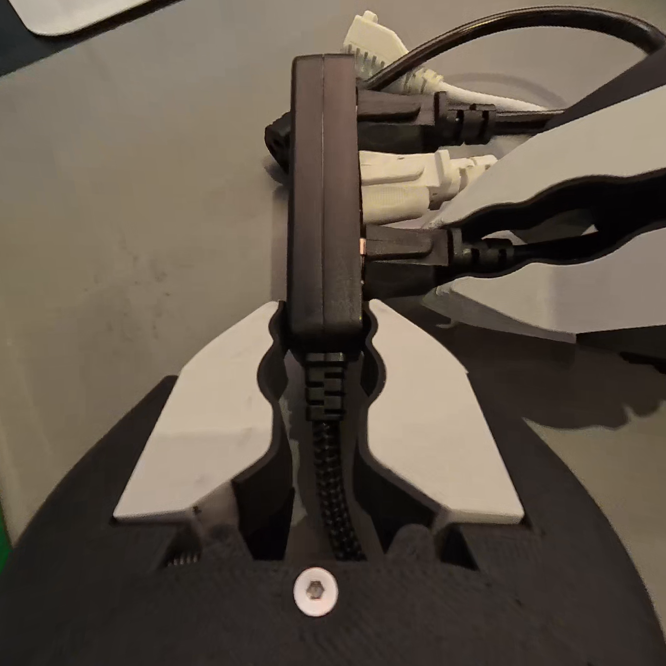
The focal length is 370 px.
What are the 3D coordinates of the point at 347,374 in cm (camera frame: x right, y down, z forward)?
(0.7, 1.9, 17.0)

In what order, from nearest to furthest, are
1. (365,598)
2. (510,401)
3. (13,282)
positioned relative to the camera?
(365,598) → (510,401) → (13,282)

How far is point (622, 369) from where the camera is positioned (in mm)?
165

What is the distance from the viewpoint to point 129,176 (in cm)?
21.9

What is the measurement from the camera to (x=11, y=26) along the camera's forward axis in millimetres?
281

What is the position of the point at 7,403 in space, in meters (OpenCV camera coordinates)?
(-0.148, 0.032, 0.168)

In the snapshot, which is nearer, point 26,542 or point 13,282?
point 26,542

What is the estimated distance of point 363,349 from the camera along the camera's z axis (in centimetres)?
12.2

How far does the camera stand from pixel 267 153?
222mm

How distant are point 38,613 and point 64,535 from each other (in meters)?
0.011

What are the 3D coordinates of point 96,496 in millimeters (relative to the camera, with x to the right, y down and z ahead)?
(-42, 29, 65)

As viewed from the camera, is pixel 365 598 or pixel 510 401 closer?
pixel 365 598

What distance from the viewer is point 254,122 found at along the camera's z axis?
0.233 m

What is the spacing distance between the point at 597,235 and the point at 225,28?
0.290 m

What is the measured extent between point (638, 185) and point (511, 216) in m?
0.033

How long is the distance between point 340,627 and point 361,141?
0.150 metres

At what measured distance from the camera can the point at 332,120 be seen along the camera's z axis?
0.133 meters

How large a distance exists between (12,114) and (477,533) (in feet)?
1.135

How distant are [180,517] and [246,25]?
333mm

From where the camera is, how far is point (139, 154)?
226mm

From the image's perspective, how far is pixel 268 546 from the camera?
0.143m

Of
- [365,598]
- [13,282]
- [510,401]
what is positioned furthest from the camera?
[13,282]

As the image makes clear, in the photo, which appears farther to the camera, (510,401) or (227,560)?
(510,401)
